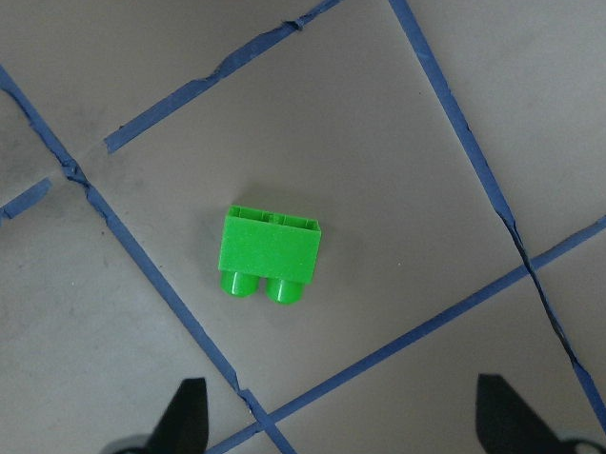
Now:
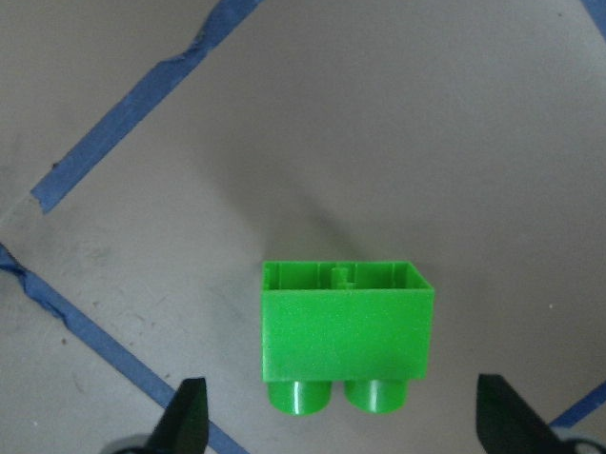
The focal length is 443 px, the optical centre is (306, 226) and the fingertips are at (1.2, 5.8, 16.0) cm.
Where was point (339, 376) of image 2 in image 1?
[262, 273]
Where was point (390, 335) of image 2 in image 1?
[294, 253]
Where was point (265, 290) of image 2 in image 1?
[228, 217]
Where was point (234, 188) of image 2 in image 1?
[221, 160]
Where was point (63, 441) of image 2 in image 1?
[87, 297]
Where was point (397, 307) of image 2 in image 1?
[301, 238]
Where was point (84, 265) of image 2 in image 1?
[125, 188]
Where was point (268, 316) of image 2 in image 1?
[227, 231]
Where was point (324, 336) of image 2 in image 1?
[257, 247]
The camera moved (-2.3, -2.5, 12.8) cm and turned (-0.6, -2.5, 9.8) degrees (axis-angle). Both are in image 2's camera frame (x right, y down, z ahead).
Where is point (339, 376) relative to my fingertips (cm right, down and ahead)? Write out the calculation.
Match in image 1: (262, 273)
Lens distortion: small
Corrected for the turn = (262, 273) rotated by (0.6, 2.5, -9.8) degrees = (290, 273)
Disparity in y = 273 − 376 = -103 px
Pixels from centre = 273 − 226 = 47 px
Depth = (focal length × move down − pixels from centre × move ahead) / disparity = (443 × (-2.5) − 47 × 12.8) / (-103) = (-1107.5 − 601.6) / (-103) = -1709.1 / (-103) = 16.6 cm
Right of the camera = (x − centre x) × depth / focal length = (339 − 306) × 16.6 / 443 = 1.2 cm
Down from the camera = (y − centre y) × depth / focal length = (376 − 226) × 16.6 / 443 = 5.6 cm
Offset = (right, down, depth) − fingertips = (1.2, 5.6, 16.6) − (1.2, 5.8, 16.0) = (0.0, -0.2, 0.6) cm
Between the fingers? maybe
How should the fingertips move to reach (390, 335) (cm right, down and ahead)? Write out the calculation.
Match in image 1: (294, 253)
Lens distortion: small
Corrected for the turn = (294, 253) rotated by (0.6, 2.5, -9.8) degrees = (318, 248)
Disparity in y = 248 − 335 = -87 px
Pixels from centre = 248 − 226 = 22 px
Depth = (focal length × move down − pixels from centre × move ahead) / disparity = (443 × (-2.5) − 22 × 12.8) / (-87) = (-1107.5 − 281.6) / (-87) = -1389.1 / (-87) = 16.0 cm
Right of the camera = (x − centre x) × depth / focal length = (390 − 306) × 16.0 / 443 = 3.0 cm
Down from the camera = (y − centre y) × depth / focal length = (335 − 226) × 16.0 / 443 = 3.9 cm
Offset = (right, down, depth) − fingertips = (3.0, 3.9, 16.0) − (1.2, 5.8, 16.0) = (1.8, -1.9, 0.0) cm
Between the fingers? maybe
